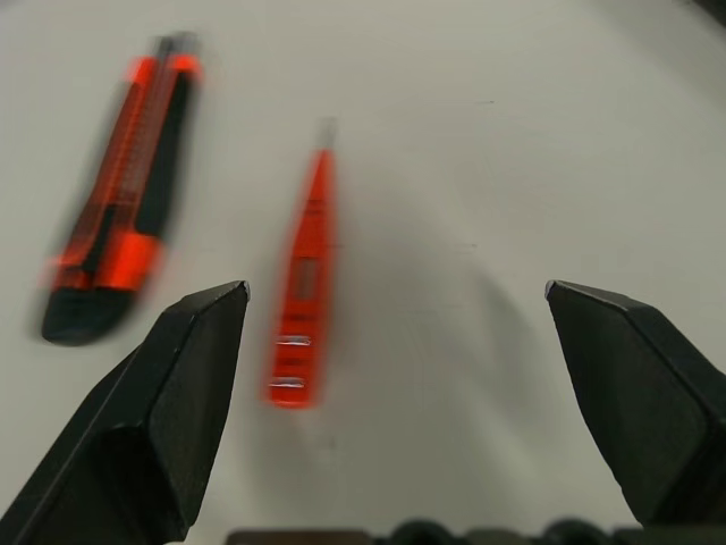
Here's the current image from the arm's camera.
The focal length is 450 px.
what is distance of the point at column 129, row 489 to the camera 6.0 cm
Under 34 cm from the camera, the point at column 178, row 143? yes
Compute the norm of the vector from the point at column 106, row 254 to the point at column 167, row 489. 13.2 cm
